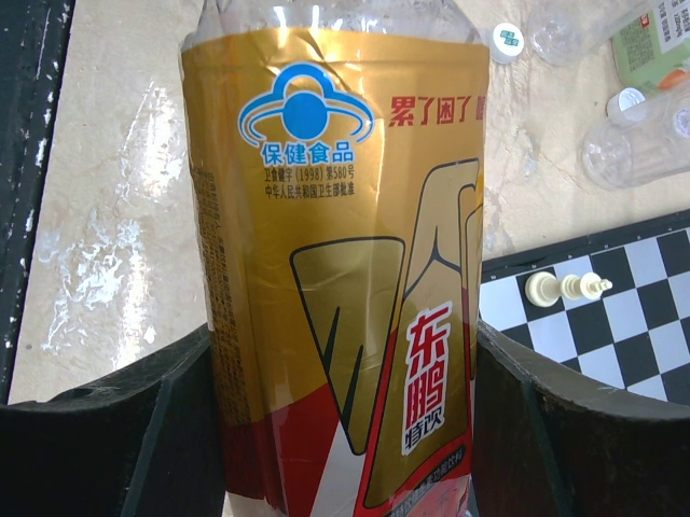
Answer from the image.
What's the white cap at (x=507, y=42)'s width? 2.7 centimetres.
